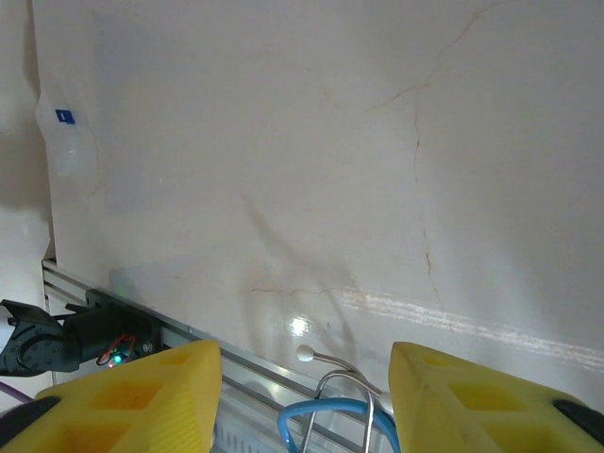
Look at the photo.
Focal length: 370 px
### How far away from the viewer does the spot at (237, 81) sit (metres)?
0.328 m.

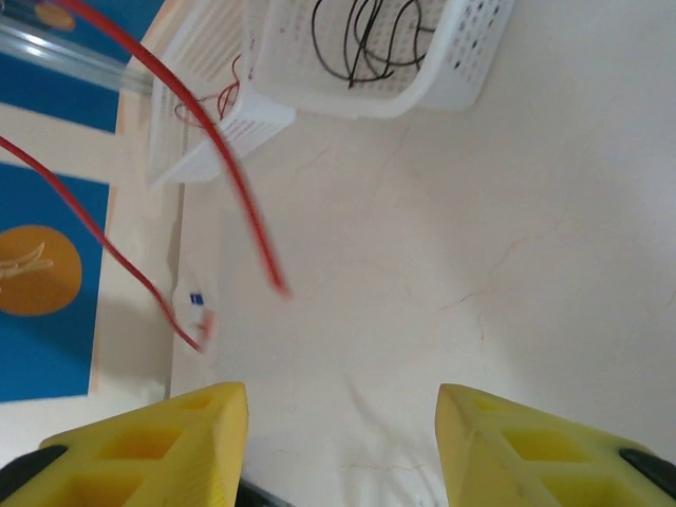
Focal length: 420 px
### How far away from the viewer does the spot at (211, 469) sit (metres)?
0.071 m.

